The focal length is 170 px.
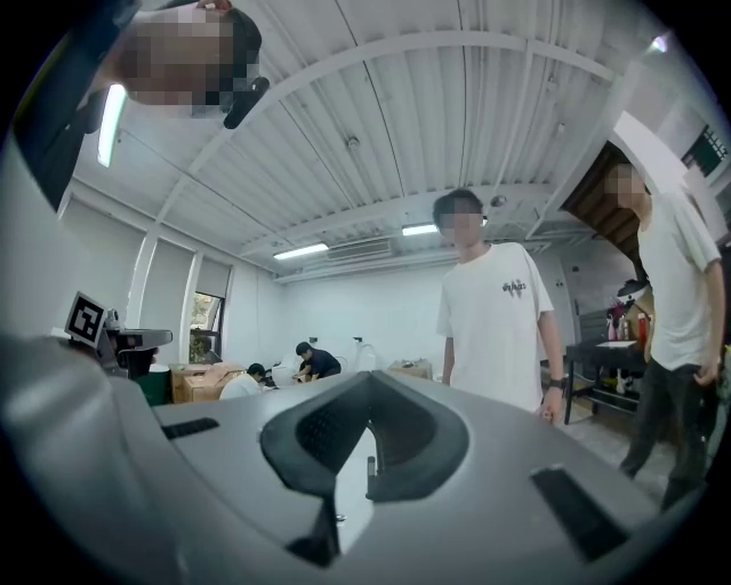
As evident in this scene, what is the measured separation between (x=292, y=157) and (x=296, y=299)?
3.389m

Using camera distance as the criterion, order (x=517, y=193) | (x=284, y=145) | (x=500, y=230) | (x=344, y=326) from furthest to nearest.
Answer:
(x=344, y=326)
(x=500, y=230)
(x=517, y=193)
(x=284, y=145)

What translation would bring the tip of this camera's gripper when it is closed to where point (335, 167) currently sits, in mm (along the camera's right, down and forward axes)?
(-363, -1369, 1507)

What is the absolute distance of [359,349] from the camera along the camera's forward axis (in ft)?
11.113

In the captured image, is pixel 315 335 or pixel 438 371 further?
pixel 315 335

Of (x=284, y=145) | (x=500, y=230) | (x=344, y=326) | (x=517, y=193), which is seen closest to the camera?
(x=284, y=145)

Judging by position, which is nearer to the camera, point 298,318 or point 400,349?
point 400,349

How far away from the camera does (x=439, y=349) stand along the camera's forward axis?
294.3 cm

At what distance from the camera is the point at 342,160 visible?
1.535 meters

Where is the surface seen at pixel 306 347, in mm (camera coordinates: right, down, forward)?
(-926, 853, 2388)

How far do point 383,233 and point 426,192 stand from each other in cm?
103.4

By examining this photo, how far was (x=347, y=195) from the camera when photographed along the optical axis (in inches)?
80.02

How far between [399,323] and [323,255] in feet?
7.099

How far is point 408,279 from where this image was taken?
3.438 metres

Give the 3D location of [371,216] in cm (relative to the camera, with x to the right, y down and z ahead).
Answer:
(2.7, -96.2, 216.5)

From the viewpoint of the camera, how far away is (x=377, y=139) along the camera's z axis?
1.323 meters

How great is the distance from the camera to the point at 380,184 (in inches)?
73.98

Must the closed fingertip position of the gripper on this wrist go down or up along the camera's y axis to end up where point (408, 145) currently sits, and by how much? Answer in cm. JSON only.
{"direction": "up", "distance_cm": 145.1}

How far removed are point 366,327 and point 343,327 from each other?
20.52 inches

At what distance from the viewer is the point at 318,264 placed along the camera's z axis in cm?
373.5

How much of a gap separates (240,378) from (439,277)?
11.604 ft

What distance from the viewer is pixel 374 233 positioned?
9.562 ft

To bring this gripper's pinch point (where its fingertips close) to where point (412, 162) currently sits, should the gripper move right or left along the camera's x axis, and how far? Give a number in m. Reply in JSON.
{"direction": "right", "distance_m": 0.463}

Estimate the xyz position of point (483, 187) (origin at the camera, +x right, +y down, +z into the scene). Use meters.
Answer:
(1.417, -1.270, 1.741)

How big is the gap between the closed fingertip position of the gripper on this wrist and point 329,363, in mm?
2708

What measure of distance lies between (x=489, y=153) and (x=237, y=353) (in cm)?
509.3
